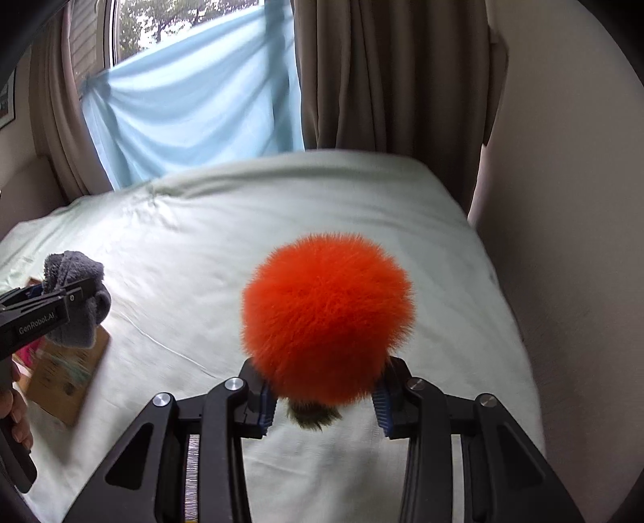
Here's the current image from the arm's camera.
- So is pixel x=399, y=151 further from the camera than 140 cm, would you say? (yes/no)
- No.
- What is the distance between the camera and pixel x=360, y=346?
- Roughly 7.2 cm.
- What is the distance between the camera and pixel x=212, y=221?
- Roughly 45.7 cm.
